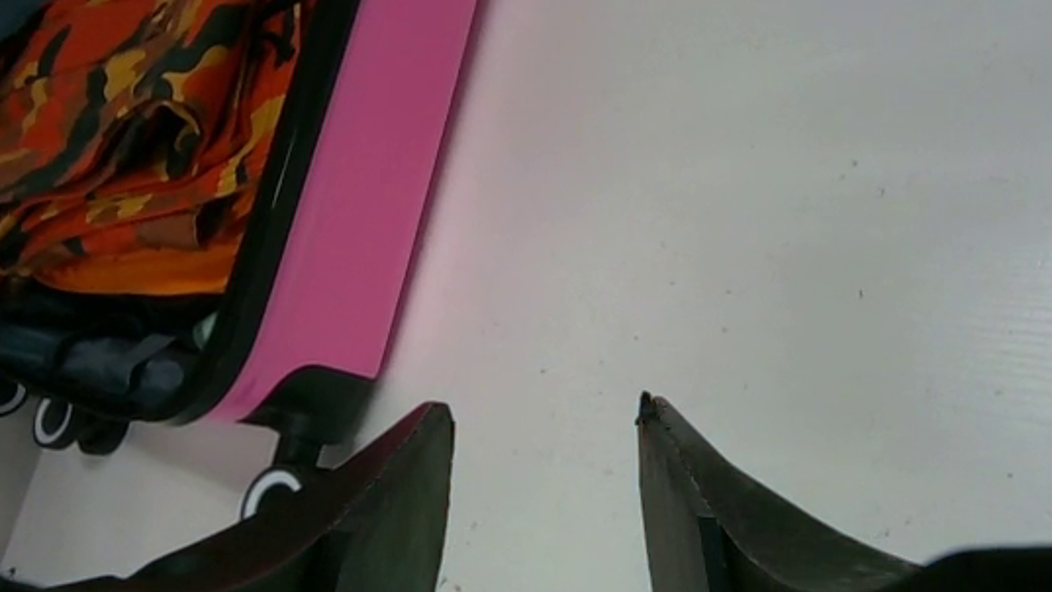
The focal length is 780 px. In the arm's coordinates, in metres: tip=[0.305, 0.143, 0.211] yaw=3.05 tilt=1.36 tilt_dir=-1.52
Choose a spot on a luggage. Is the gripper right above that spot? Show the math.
Luggage: pixel (382, 95)
Going straight down, the gripper lands at: (849, 538)
Gap right in the image ≈ -0.189 m
Gap up in the image ≈ 0.247 m
Image right, in the arm's axes = (cos(yaw), sin(yaw)) = (cos(3.05), sin(3.05)) = (-0.996, 0.091)
Image up, in the arm's axes = (-sin(yaw), cos(yaw)) = (-0.091, -0.996)
Move = gap right × image right + gap up × image up = -0.189 × (-0.996, 0.091) + 0.247 × (-0.091, -0.996) = (0.166, -0.263) m
Target = tip + move = (0.305, 0.143) + (0.166, -0.263) = (0.471, -0.120) m
Length of the move = √(0.166² + (-0.263)²) = 0.311 m
Lined up (within 0.02 m)? 0.311 ≥ 0.02, so no
